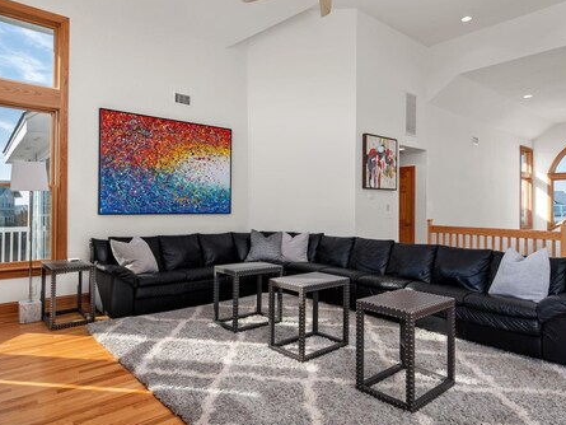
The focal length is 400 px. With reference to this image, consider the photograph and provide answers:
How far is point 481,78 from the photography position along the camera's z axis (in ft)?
22.6

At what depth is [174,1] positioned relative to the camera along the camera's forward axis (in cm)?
486

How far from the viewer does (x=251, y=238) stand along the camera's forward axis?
18.9 ft

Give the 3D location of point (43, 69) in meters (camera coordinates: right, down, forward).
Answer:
(-2.75, -1.64, 4.51)

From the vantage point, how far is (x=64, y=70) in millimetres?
4530

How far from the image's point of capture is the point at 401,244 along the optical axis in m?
4.70

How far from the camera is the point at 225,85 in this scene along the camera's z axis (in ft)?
20.3

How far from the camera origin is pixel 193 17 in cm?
522

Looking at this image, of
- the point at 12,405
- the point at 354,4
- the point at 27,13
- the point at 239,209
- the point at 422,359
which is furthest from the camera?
the point at 239,209

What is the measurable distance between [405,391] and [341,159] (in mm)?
3558

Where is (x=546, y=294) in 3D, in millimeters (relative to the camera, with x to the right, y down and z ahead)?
(2153, 669, 3323)

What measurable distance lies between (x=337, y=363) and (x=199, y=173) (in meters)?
3.67

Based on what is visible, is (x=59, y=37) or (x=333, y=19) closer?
(x=59, y=37)

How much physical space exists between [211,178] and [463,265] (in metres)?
3.60

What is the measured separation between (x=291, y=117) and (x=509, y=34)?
3545 mm

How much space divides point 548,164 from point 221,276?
393 inches

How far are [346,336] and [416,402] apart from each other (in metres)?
1.00

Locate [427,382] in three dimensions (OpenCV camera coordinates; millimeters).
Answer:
(948, 1111, 2657)

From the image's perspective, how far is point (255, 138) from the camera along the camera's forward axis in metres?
6.45

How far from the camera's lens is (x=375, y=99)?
580cm

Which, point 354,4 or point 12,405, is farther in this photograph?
point 354,4

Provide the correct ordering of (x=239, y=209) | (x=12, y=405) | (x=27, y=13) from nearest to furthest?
(x=12, y=405)
(x=27, y=13)
(x=239, y=209)

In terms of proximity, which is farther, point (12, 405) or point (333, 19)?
point (333, 19)
